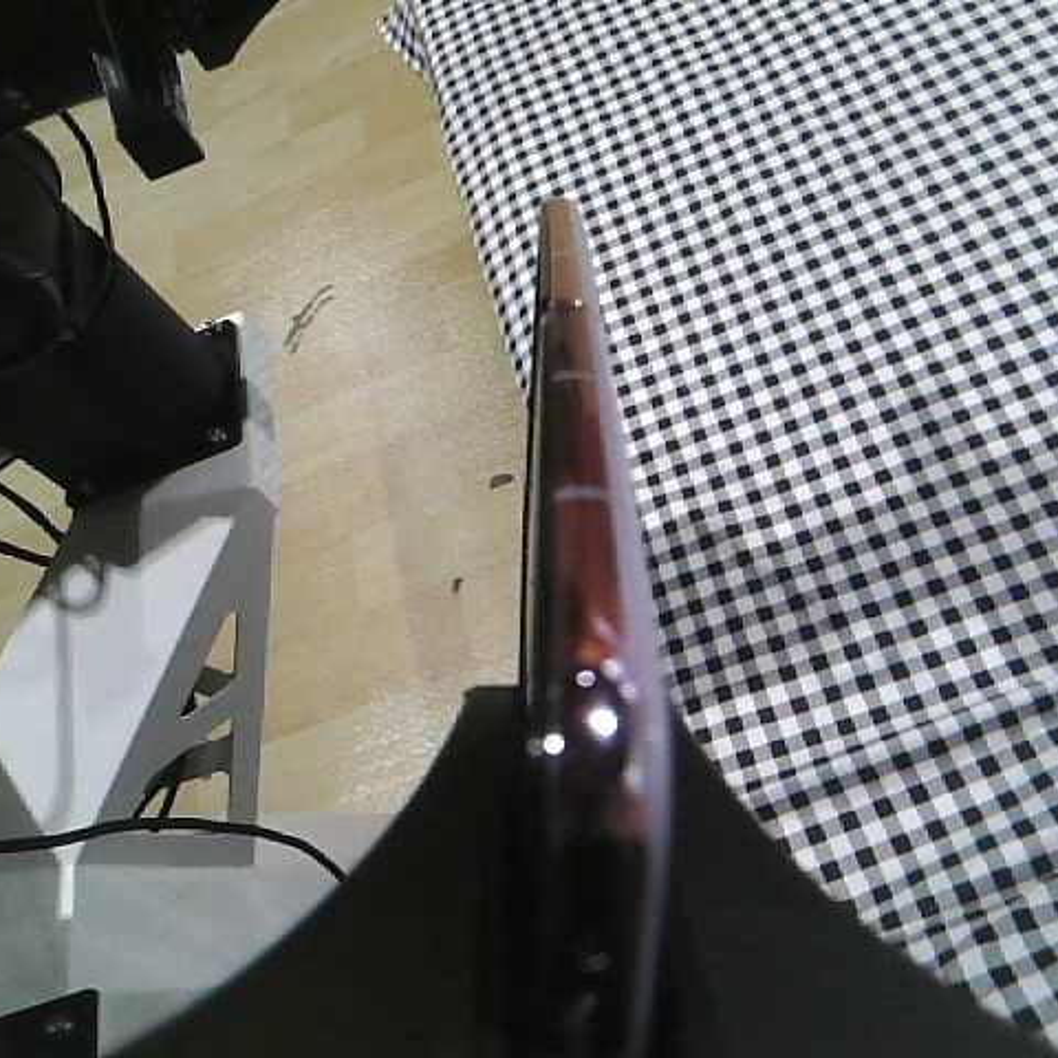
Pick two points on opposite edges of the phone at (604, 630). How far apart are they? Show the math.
Physical span ≈ 1.1 cm
Edge pixels: (522, 627), (658, 633)
Span in the image = √((658 - 522)² + (633 - 627)²) = 136 px
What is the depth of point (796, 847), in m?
0.604
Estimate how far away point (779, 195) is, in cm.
84.9
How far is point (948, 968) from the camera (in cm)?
51.9
